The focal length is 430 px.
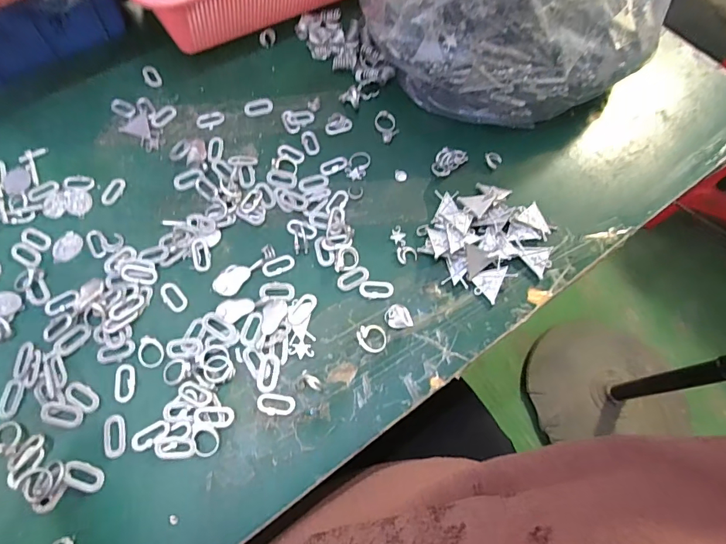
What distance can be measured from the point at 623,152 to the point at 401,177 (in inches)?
8.29

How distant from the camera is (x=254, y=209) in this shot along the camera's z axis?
361 mm

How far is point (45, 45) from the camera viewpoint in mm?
398

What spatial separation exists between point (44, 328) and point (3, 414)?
63mm

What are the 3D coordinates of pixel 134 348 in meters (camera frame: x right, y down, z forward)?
(-0.170, 0.057, 0.308)

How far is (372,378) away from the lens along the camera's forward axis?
1.037ft

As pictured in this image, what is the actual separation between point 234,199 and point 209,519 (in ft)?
0.784

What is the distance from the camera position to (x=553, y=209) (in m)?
0.386

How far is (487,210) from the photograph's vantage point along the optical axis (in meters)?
0.364

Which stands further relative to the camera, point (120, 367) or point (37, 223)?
point (37, 223)

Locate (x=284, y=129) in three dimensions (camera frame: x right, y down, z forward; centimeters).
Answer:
(-7.5, -13.5, 40.1)

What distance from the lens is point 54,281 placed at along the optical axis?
32.4 cm

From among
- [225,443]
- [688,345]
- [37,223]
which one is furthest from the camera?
[688,345]

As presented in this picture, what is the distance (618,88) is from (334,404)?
42.6cm

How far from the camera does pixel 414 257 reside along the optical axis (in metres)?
0.357

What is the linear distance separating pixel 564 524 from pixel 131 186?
0.382 m

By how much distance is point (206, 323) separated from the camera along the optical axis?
317 millimetres

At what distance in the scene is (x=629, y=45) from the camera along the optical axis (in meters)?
0.382

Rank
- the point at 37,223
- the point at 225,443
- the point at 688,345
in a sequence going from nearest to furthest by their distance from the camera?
the point at 225,443 < the point at 37,223 < the point at 688,345

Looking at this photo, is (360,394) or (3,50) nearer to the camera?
(360,394)

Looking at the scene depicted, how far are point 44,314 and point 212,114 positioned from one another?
0.736 feet

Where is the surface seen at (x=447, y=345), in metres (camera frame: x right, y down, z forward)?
(0.063, 0.056, 0.330)

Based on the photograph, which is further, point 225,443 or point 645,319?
point 645,319
